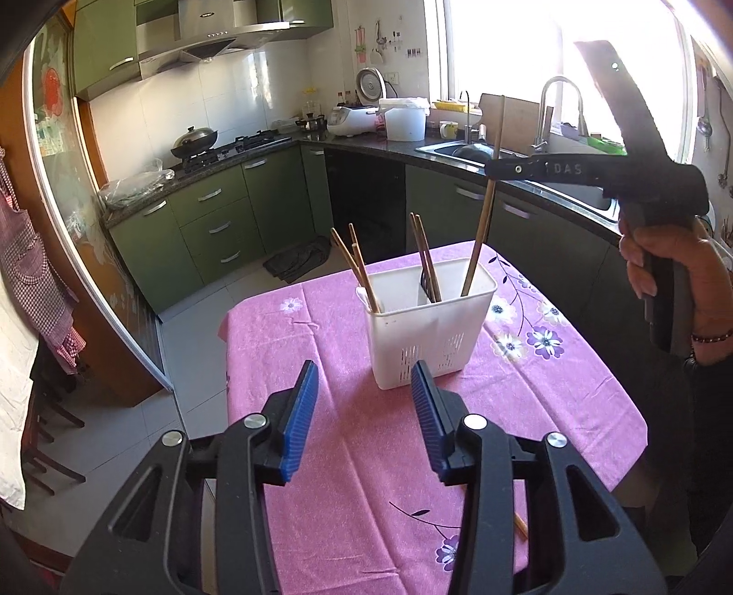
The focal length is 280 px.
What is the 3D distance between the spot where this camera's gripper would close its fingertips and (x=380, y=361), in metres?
0.193

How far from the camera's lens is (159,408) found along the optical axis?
1.078 meters

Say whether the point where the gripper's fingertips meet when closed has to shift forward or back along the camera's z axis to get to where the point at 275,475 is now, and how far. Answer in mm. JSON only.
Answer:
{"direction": "back", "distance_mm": 66}

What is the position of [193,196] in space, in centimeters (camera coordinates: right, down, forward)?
(-95.4, -57.9, 129.7)

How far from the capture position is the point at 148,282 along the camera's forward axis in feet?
4.395

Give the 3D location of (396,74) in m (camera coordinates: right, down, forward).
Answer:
(0.204, -1.385, 1.314)

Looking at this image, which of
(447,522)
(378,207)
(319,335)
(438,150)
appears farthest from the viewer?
(378,207)

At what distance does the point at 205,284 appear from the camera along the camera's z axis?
64.47 inches

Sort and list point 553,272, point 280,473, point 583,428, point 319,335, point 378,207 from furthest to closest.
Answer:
point 378,207
point 553,272
point 319,335
point 583,428
point 280,473

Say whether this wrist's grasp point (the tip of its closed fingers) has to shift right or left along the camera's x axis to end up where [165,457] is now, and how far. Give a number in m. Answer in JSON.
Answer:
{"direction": "left", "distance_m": 0.056}

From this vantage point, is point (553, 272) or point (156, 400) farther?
point (156, 400)

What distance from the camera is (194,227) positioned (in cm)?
139.9

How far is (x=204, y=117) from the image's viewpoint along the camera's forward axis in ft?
4.745

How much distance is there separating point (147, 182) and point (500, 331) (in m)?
1.762

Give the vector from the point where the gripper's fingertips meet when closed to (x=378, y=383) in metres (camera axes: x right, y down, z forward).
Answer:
(0.020, 0.077, 0.233)

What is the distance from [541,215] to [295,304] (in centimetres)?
72.0

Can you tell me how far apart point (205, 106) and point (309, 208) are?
3.717 ft

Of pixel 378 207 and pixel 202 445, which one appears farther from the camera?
pixel 378 207

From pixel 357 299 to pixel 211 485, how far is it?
1017mm

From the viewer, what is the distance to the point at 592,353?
0.366 m

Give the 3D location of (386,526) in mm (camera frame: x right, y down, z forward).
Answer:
(25, 251, 237)

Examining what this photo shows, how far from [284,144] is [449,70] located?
1.101 metres

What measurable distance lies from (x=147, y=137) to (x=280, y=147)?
1.006m

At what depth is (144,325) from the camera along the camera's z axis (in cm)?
122.3

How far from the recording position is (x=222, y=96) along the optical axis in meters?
1.445

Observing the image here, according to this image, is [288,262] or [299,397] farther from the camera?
[288,262]

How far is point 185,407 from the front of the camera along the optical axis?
1098 millimetres
